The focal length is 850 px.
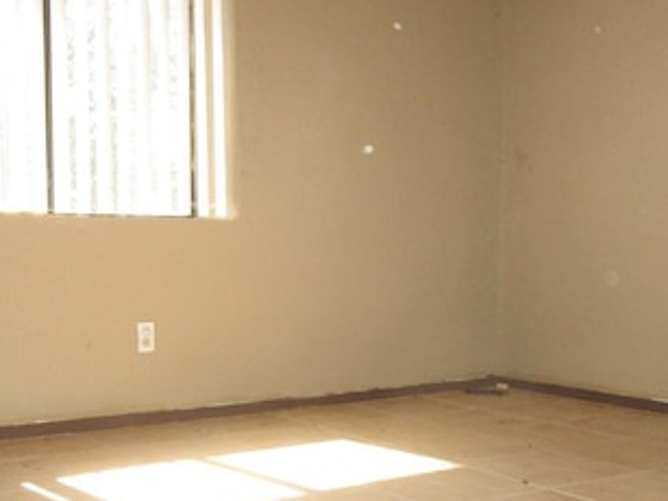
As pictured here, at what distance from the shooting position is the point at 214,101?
11.8 feet

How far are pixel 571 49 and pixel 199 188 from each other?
194 centimetres

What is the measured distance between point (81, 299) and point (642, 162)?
2.49 meters

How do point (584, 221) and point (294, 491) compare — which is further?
point (584, 221)

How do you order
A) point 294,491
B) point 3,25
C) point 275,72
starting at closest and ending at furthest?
point 294,491, point 3,25, point 275,72

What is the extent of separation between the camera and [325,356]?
3.87 metres

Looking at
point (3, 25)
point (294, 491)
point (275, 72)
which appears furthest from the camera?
point (275, 72)

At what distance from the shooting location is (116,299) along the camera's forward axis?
11.0 ft

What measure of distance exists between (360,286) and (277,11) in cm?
129

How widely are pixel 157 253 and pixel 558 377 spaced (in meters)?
2.05

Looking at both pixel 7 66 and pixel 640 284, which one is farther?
pixel 640 284

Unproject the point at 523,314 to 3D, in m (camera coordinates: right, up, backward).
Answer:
(0.98, -0.33, -4.34)

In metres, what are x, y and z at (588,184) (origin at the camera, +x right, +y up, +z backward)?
(1.22, 0.32, -4.02)

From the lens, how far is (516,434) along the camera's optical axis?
321cm

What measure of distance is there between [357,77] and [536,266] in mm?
1313

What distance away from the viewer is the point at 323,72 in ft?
12.7

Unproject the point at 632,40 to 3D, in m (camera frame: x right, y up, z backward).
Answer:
(1.36, 0.96, -3.84)

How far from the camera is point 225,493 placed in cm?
241

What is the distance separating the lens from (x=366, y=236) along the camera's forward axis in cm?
400

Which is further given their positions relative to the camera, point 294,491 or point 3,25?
point 3,25

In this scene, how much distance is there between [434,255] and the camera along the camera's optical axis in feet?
13.9

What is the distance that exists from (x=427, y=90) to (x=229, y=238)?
131cm

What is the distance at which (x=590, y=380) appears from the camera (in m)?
3.98
